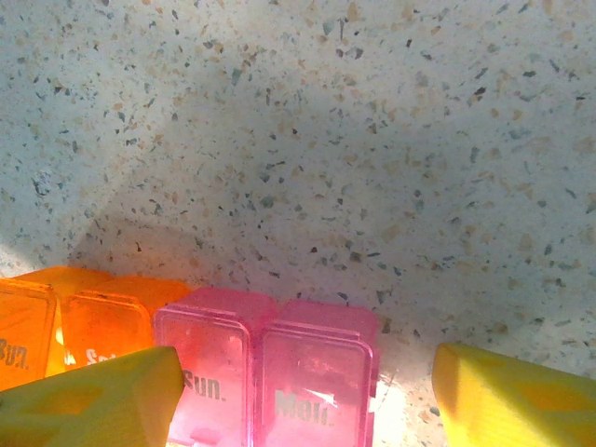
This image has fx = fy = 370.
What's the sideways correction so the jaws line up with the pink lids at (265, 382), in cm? Left 0.9 cm
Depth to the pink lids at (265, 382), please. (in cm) 8.7 cm
